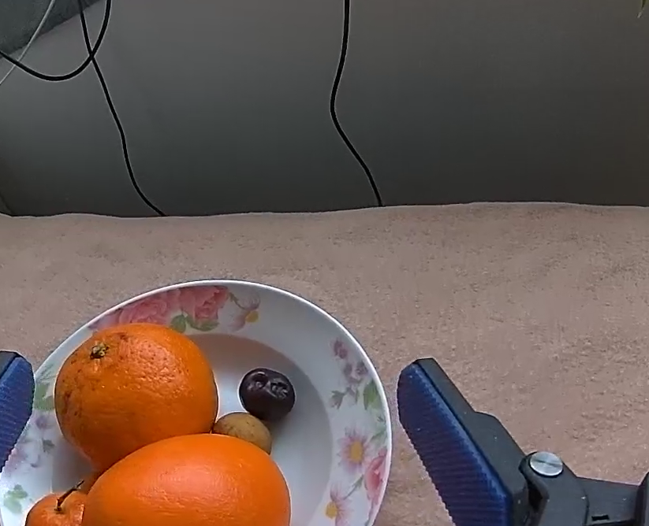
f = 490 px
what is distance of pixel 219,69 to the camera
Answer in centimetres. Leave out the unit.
38.8
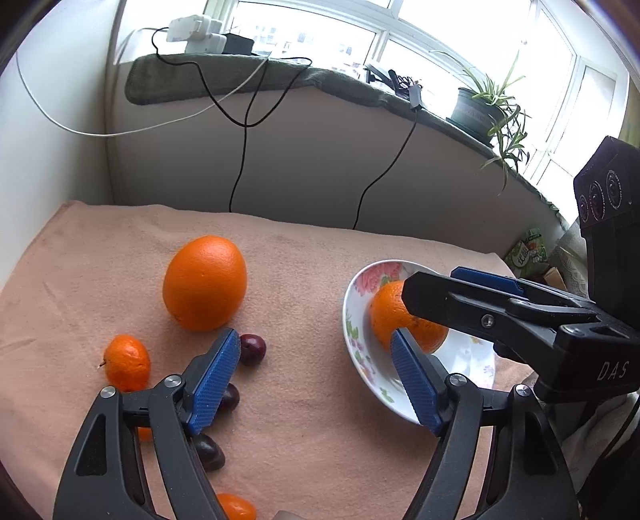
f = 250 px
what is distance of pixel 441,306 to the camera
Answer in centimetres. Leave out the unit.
8.4
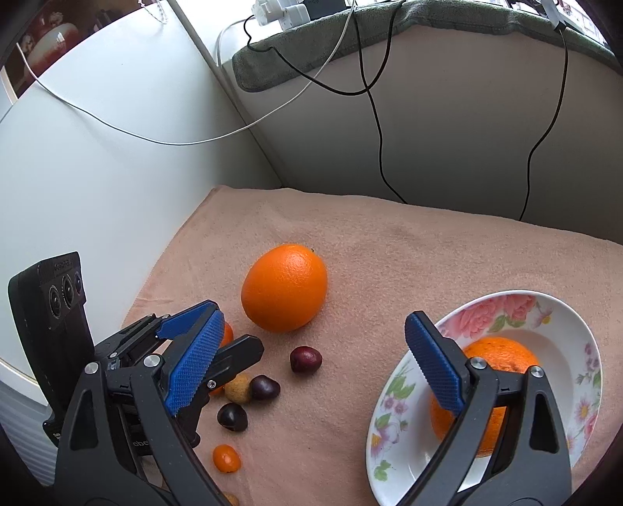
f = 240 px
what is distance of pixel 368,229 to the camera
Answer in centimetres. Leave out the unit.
22.9
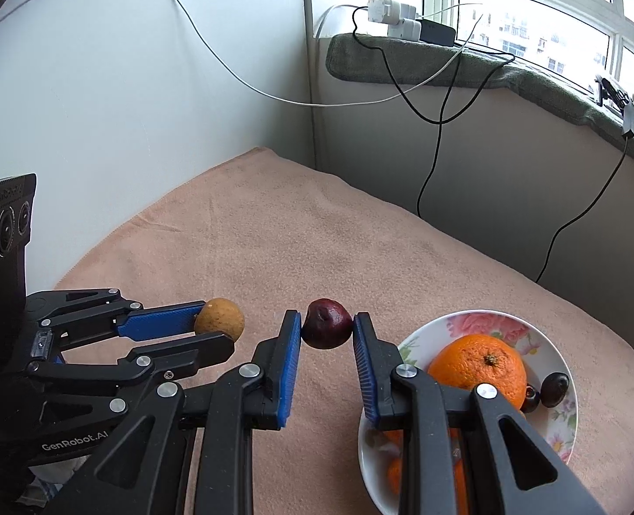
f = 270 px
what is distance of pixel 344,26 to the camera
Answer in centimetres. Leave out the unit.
37.4
